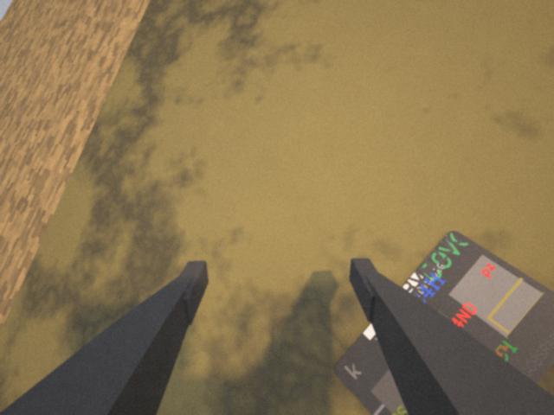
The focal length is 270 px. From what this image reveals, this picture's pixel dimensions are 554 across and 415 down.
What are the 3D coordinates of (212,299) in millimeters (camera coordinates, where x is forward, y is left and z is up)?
(157, 37, -53)

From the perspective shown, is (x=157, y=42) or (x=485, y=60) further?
(x=157, y=42)

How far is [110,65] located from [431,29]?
2.52 m

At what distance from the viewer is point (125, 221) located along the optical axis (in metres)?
0.20

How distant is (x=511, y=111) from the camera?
0.13 meters

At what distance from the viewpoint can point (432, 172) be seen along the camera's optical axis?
0.448 feet

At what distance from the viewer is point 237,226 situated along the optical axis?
0.544 ft

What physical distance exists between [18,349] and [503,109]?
34.2 centimetres

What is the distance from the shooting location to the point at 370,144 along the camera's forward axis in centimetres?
15.2

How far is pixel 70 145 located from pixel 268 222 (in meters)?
2.32

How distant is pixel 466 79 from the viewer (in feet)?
0.47

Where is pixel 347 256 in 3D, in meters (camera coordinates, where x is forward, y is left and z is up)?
(0.139, -0.036, -0.025)

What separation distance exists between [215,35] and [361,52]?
127 millimetres

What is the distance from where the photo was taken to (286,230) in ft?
0.51

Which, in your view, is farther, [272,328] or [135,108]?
[135,108]

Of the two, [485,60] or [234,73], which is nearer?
[485,60]

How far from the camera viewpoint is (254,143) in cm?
18.0
